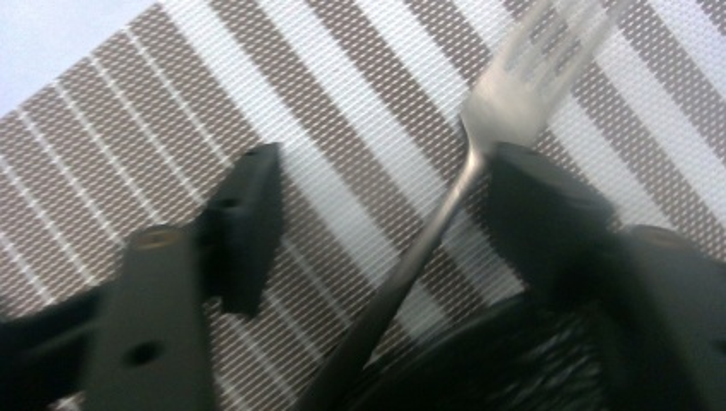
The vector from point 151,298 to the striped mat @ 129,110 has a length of 7 cm.
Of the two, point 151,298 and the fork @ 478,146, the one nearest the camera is point 151,298.
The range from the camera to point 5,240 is 11 cm.
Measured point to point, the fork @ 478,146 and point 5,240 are 14 cm apart.
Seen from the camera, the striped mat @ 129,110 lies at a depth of 11 cm.
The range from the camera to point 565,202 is 7 cm.
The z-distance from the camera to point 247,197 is 7 cm.
